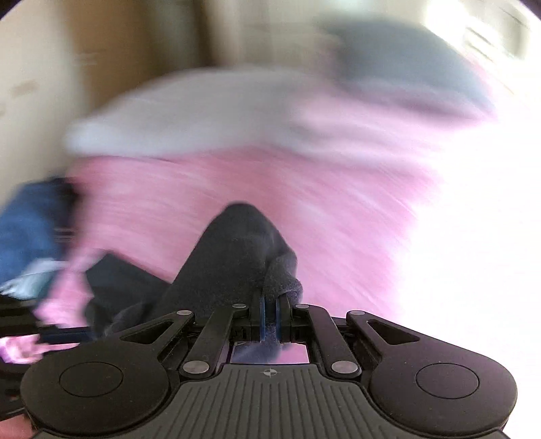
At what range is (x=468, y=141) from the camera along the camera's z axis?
1.420 ft

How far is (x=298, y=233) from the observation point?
537 mm

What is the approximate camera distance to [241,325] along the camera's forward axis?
0.093m

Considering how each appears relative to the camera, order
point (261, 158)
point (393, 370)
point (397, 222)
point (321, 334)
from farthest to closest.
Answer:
point (261, 158)
point (397, 222)
point (321, 334)
point (393, 370)

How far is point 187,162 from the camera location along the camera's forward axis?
0.733 meters

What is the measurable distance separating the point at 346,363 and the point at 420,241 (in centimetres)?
54.0

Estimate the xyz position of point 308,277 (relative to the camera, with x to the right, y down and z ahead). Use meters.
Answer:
(0.084, 0.088, 0.471)

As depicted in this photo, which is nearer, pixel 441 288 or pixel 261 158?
pixel 441 288

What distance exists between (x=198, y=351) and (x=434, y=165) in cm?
67.0

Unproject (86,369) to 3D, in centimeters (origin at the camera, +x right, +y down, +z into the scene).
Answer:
(-4.6, 3.6, 4.5)

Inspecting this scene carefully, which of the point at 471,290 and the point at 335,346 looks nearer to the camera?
the point at 335,346

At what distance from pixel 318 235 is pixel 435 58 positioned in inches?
22.78

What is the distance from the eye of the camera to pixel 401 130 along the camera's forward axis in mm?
498

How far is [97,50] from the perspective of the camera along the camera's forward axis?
44.18 inches

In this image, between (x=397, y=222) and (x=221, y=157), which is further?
(x=221, y=157)

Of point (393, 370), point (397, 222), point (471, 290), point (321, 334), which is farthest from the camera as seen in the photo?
point (397, 222)

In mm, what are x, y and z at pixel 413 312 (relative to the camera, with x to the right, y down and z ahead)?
(277, 150, 393)

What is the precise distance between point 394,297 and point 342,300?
104 millimetres

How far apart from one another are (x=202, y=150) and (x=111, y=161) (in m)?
0.414

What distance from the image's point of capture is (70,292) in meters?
0.460

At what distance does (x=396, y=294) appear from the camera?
422 millimetres

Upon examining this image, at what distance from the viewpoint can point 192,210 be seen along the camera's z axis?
60.4 cm

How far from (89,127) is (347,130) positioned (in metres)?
0.936
